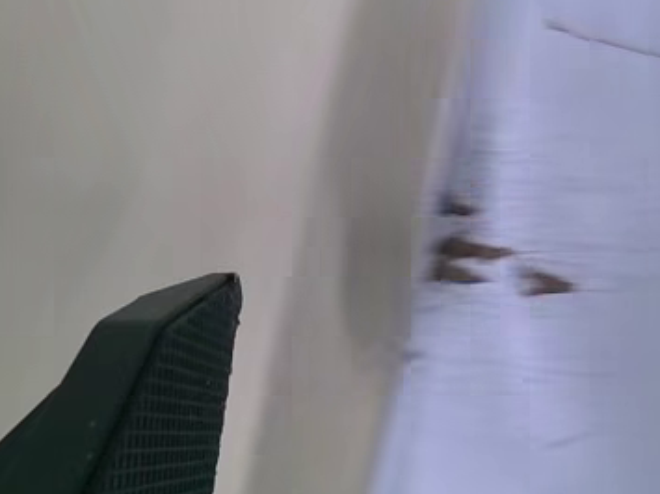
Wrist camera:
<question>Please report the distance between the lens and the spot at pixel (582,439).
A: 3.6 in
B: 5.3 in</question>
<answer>B</answer>
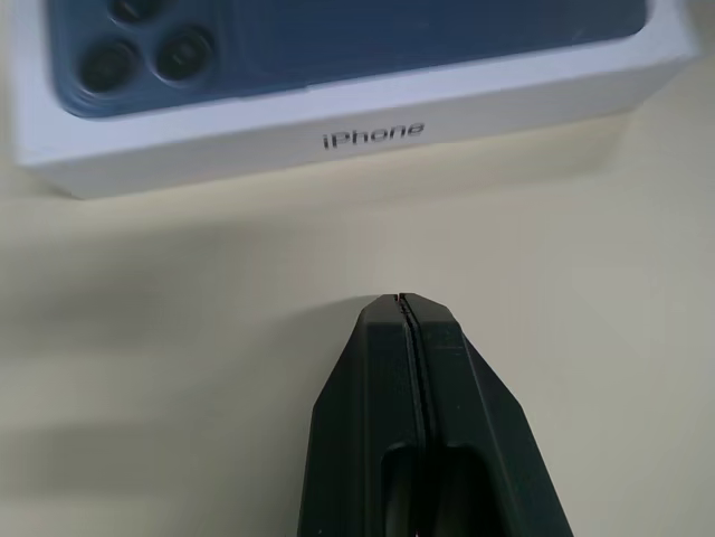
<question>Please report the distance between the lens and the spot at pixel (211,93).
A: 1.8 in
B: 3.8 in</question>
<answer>B</answer>
